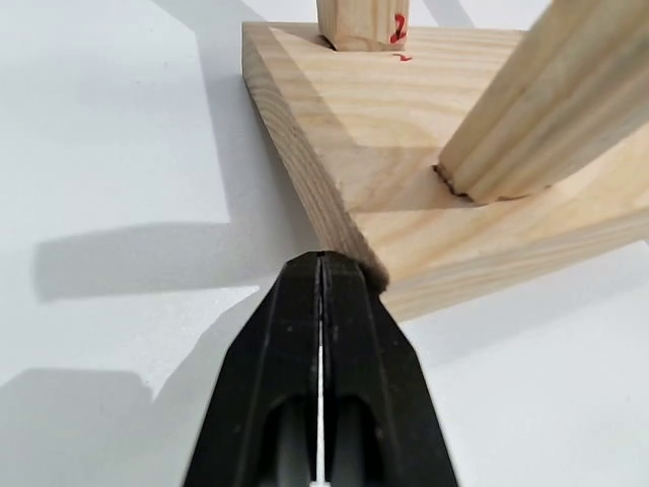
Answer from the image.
* **farther of the spot at pixel <498, 156> and the spot at pixel <183, 145>:** spot at pixel <183, 145>
* **further back: the spot at pixel <183, 228> or the spot at pixel <375, 204>:** spot at pixel <183, 228>
* **farther from lens, the spot at pixel <220, 318> or the spot at pixel <530, 174>:** spot at pixel <220, 318>
* **measured depth of the spot at pixel <391, 182> (cm):** 9
